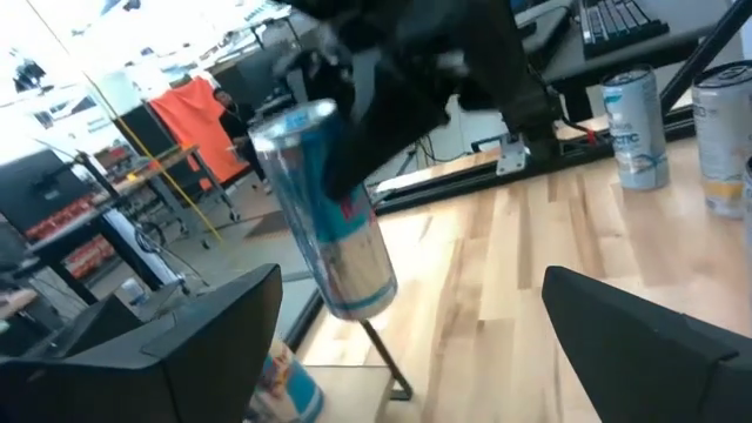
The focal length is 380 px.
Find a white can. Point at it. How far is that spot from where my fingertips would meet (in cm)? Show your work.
Where the fingertips would meet: pixel (414, 281), depth ~ 11.0 cm
White can: pixel (722, 89), depth ~ 35.0 cm
Forward = object depth - fingertip depth = 35.0 - 11.0 = 24.0 cm
Right of the fingertips ~ 30.9 cm
Down from the fingertips ~ -13.5 cm
Distance = sqrt(forward**2 + right**2 + down**2) = sqrt(24.0**2 + 30.9**2 + (-13.5)**2) = 41.4 cm
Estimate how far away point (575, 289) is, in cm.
9.1
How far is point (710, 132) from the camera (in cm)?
37.5
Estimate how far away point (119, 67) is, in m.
4.517
